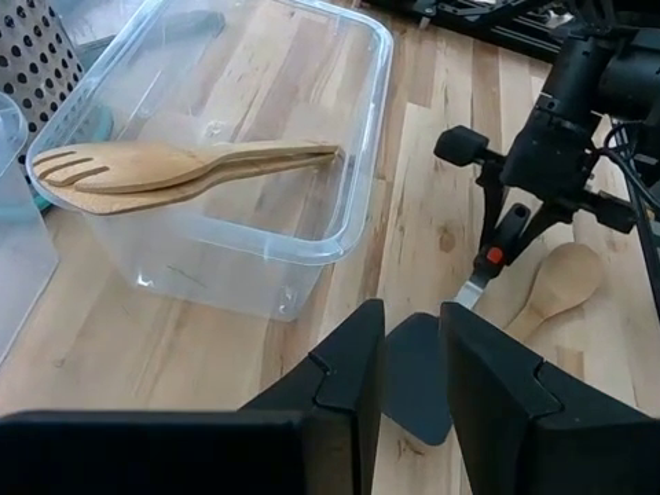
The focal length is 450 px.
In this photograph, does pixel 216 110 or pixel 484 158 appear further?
pixel 216 110

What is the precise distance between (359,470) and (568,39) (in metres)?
0.41

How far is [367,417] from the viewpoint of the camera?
0.237ft

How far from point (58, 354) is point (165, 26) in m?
0.28

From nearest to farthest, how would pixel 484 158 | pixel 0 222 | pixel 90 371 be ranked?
pixel 0 222
pixel 90 371
pixel 484 158

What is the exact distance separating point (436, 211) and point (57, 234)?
14.21 inches

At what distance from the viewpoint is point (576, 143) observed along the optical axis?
0.35 metres

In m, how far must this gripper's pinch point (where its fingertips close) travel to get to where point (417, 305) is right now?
0.32

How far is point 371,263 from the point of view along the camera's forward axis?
436mm

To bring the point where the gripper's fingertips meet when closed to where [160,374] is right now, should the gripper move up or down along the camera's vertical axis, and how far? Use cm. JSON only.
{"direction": "down", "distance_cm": 7.6}

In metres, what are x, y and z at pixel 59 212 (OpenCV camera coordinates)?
(-0.233, -0.030, 0.408)

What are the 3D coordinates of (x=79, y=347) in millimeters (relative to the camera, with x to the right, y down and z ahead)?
(-187, 75, 350)

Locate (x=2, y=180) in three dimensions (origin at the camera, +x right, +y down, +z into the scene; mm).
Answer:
(-190, -39, 277)

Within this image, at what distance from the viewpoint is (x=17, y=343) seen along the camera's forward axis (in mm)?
345

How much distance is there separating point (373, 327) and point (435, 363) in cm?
32.2

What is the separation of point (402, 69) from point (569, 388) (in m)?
0.66

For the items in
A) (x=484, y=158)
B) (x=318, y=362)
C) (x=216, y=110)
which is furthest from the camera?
(x=216, y=110)

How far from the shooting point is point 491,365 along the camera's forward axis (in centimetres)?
7.0

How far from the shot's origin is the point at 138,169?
0.25 metres

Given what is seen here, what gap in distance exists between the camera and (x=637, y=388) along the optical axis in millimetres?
408

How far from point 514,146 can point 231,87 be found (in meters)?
0.33

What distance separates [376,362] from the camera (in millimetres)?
80

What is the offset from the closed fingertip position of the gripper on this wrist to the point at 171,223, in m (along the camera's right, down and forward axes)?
(-0.112, -0.034, 0.160)

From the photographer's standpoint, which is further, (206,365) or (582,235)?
(582,235)

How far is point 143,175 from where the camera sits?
25.2cm

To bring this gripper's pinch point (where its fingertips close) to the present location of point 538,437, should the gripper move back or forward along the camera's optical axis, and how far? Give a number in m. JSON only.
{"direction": "back", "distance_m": 0.055}

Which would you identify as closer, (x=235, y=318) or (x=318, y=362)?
(x=318, y=362)
